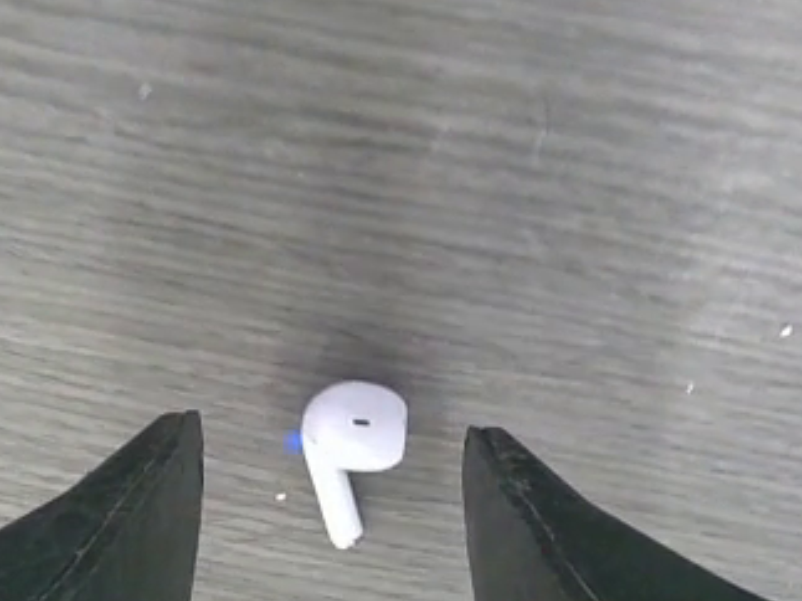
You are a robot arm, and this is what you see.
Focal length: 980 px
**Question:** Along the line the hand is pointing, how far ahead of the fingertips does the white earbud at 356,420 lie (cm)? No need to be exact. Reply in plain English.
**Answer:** Measured along the approach axis, the fingertips are short of the white earbud at 356,420 by 1 centimetre.

